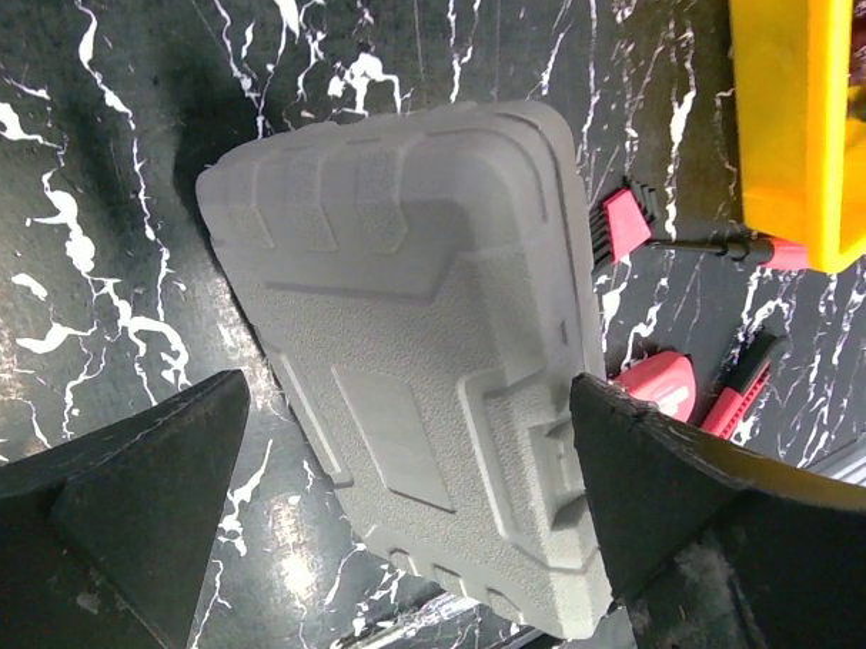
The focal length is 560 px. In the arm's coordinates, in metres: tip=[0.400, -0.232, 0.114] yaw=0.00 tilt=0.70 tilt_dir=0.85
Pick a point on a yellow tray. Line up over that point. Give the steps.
Yellow tray: at (791, 10)
Where the gripper would land: (363, 348)
Error right in the image ≈ 0.240 m
Error up in the image ≈ 0.116 m
Image right, in the arm's axes = (cos(yaw), sin(yaw)) = (cos(0.00), sin(0.00)) = (1.000, 0.000)
Image up, in the arm's axes = (-sin(yaw), cos(yaw)) = (0.000, 1.000)
Move = error right · image right + error up · image up = 0.240 · (1.000, 0.000) + 0.116 · (0.000, 1.000) = (0.240, 0.116) m
New position = tip + move = (0.400, -0.232) + (0.240, 0.116) = (0.640, -0.116) m
Distance to move = √(0.240² + 0.116²) = 0.267 m
Lined up before the move (within 0.02 m)? 0.267 ≥ 0.02, so no
